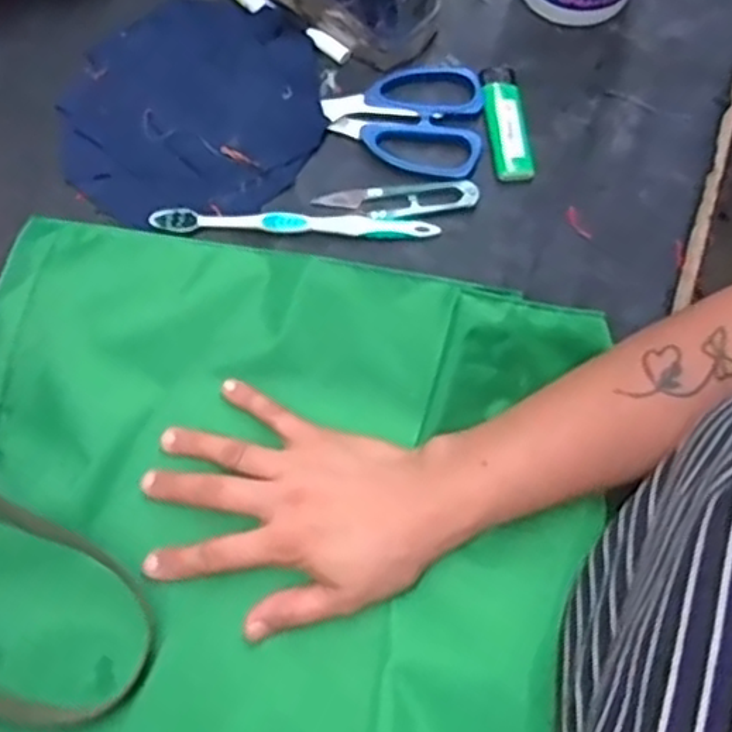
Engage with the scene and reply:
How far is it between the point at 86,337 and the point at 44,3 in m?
0.270

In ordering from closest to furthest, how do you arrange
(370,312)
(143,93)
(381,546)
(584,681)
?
(584,681) → (381,546) → (370,312) → (143,93)

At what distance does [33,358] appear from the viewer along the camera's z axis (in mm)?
470

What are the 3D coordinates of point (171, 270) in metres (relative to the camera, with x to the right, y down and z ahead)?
(-0.119, -0.059, 0.487)

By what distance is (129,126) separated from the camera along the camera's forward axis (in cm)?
52.4

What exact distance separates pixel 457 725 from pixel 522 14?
1.442ft

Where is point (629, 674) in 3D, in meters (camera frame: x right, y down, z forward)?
(0.080, 0.092, 0.281)

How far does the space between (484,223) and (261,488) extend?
210 mm

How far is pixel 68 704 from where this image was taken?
0.433 m

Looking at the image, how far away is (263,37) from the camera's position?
532 mm

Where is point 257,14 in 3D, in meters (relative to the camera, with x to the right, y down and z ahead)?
(-0.076, -0.245, 0.537)

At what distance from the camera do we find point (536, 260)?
51.1cm

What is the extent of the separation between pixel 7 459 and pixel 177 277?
0.458 feet

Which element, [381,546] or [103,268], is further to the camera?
[103,268]

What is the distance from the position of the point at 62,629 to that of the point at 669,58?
1.698 ft

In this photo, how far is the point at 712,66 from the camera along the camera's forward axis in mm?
551

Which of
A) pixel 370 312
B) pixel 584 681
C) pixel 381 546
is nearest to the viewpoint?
pixel 584 681

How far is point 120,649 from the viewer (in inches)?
17.60

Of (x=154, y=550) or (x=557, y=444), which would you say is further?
(x=154, y=550)

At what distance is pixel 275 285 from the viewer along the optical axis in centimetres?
48.3

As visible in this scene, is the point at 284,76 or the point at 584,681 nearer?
the point at 584,681

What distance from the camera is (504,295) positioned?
1.498 ft

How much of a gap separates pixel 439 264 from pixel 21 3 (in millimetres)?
359
